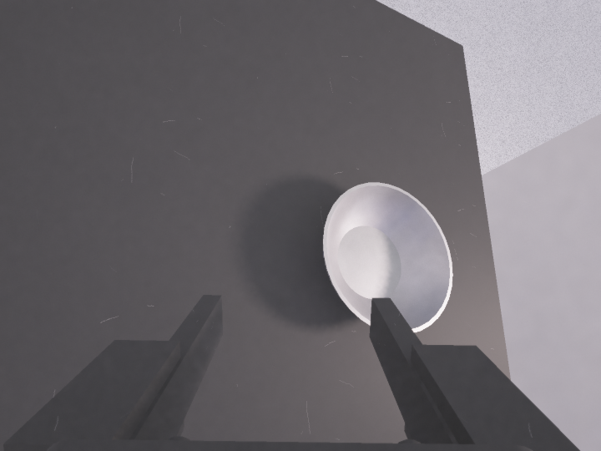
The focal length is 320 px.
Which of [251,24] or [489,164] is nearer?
[251,24]

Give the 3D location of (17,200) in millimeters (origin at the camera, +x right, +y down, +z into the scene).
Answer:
(-183, -16, 205)

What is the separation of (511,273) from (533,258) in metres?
0.06

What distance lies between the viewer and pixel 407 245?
0.994ft

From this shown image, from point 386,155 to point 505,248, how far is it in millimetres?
540

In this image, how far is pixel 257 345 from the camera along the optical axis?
233 mm

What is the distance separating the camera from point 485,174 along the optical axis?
0.81m

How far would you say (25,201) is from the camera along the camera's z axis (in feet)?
0.68

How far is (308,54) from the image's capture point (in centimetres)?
35.0

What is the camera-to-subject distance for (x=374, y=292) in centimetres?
28.0

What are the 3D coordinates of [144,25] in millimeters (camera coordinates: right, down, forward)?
(-139, -179, 283)

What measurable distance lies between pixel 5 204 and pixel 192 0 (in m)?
0.25

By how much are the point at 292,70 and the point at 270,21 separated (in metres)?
0.07

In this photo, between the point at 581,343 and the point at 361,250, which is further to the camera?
the point at 581,343

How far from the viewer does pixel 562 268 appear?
23.69 inches

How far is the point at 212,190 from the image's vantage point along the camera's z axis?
0.26 metres

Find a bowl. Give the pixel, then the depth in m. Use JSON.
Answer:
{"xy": [387, 254], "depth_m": 0.299}

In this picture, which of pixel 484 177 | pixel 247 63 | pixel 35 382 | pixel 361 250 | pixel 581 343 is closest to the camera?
pixel 35 382
